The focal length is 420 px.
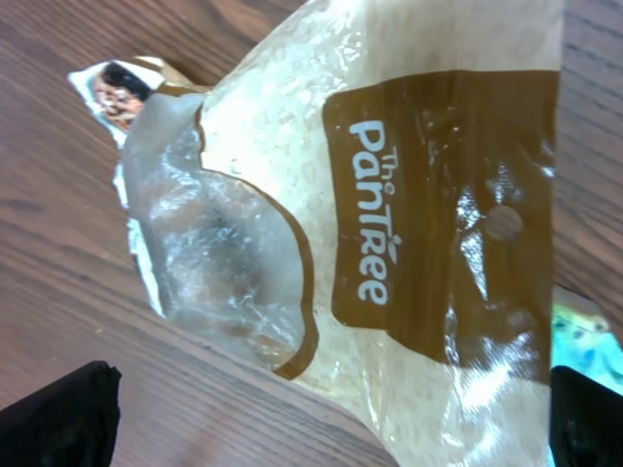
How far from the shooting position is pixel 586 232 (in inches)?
7.19

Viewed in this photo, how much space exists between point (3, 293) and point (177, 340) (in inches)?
5.32

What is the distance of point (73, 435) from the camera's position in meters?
0.083

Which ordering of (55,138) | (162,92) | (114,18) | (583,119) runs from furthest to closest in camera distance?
(55,138)
(114,18)
(162,92)
(583,119)

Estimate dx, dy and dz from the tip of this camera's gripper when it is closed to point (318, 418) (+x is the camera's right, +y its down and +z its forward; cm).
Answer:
(-0.2, 7.9, 16.3)

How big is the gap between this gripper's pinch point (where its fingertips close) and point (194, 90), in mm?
158

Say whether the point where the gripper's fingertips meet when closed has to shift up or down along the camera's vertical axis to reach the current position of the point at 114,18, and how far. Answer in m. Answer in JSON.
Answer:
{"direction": "up", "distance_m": 0.143}

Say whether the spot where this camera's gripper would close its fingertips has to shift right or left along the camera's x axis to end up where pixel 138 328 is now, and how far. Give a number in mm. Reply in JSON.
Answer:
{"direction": "left", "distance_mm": 117}

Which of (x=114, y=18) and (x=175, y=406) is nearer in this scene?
(x=114, y=18)

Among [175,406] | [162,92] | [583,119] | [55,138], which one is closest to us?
[583,119]

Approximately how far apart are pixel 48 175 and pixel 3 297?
0.351 ft

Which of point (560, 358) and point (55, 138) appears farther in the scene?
point (55, 138)

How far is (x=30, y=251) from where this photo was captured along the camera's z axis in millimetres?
284

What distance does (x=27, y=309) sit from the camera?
30.1 centimetres

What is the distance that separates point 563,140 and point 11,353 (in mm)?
382

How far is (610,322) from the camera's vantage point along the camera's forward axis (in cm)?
19.1

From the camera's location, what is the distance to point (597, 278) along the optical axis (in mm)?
187

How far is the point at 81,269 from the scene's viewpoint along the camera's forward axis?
0.905 feet

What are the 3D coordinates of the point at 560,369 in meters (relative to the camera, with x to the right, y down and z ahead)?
(0.053, 0.029, 0.085)

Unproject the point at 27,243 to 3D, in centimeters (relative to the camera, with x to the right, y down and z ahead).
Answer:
(-18.3, 0.6, 28.3)

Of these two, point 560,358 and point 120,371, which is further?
point 120,371

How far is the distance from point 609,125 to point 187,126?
17.9 centimetres

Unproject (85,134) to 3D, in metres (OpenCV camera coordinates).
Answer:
(-0.127, -0.056, 0.244)

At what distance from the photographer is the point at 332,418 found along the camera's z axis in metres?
0.254

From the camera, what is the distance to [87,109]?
9.41 inches

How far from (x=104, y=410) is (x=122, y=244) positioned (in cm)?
18.3

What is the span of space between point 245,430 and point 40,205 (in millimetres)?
191
